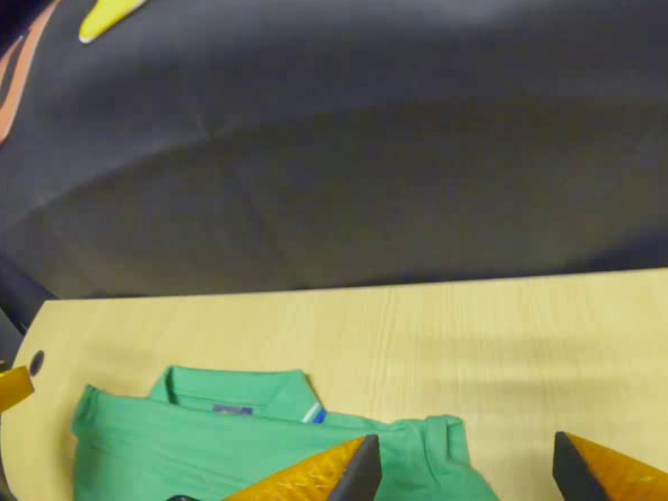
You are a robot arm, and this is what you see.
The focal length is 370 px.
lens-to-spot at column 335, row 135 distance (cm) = 23.6
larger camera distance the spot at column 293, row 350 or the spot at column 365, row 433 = spot at column 293, row 350
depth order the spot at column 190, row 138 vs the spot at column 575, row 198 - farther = spot at column 190, row 138
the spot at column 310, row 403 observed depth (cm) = 23.8
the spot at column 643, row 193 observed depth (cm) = 19.9
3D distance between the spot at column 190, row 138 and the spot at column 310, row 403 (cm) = 23.9
